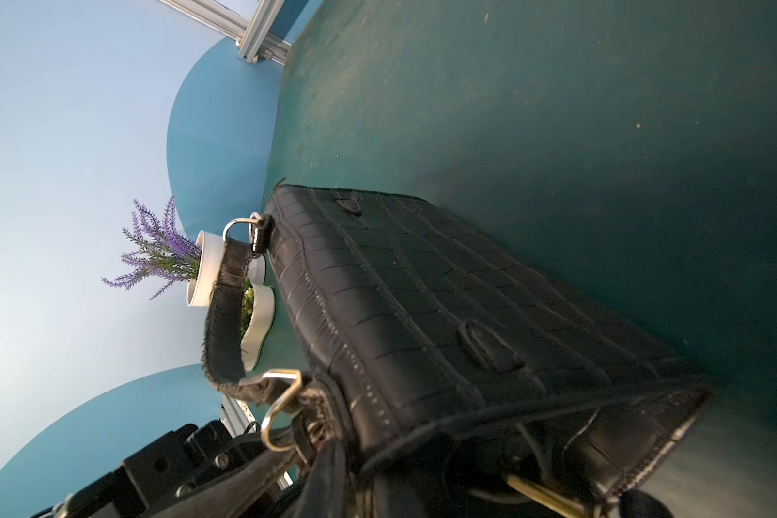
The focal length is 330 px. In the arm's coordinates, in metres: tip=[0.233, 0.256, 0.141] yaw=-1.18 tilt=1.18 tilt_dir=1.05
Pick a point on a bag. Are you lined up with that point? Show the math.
Bag: pixel (436, 312)
Going straight down, the gripper lands at: (570, 447)
Gap right in the image ≈ 0.008 m, after correcting for the viewing angle (in raw pixels, the point is left of the landing spot)
Gap up in the image ≈ 0.049 m
Image right, in the arm's axes = (cos(yaw), sin(yaw)) = (cos(-1.18), sin(-1.18)) = (0.381, -0.925)
Image up, in the arm's axes = (-sin(yaw), cos(yaw)) = (0.925, 0.381)
Move = gap right × image right + gap up × image up = 0.008 × (0.381, -0.925) + 0.049 × (0.925, 0.381) = (0.048, 0.011) m
New position = tip + move = (0.233, 0.256) + (0.048, 0.011) = (0.281, 0.267) m
Distance to move = √(0.048² + 0.011²) = 0.049 m
Lined up (within 0.02 m)? 0.049 ≥ 0.02, so no
